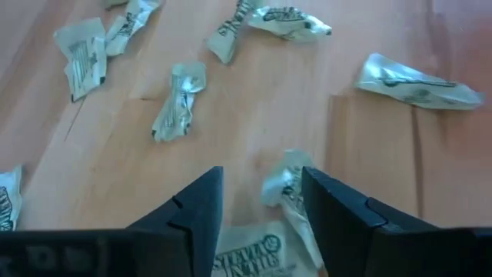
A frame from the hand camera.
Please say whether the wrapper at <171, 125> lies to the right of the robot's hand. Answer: No.
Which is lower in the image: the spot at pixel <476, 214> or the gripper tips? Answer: In the image, the spot at pixel <476, 214> appears lower than the gripper tips.
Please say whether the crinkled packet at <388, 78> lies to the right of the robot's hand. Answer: Yes.
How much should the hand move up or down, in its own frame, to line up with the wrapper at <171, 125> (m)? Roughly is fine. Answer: You need 0.01 metres up.
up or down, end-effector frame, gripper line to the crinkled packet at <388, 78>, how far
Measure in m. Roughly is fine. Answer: Approximately 0.04 metres up.
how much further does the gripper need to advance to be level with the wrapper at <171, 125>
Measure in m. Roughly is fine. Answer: 0.04 metres from the fingertips.
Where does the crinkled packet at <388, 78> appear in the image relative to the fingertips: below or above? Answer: In the image, the crinkled packet at <388, 78> is above the fingertips.
